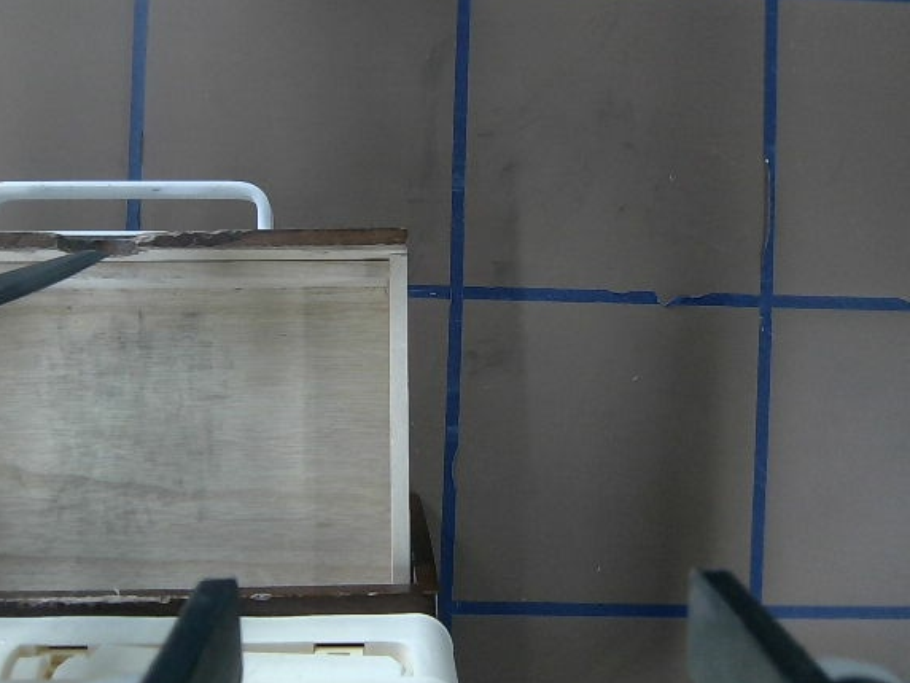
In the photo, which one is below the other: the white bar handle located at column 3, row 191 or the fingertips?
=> The fingertips.
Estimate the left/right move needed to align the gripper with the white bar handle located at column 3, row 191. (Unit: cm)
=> Left: 23.8 centimetres.
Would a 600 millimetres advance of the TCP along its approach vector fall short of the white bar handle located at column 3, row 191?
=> No.
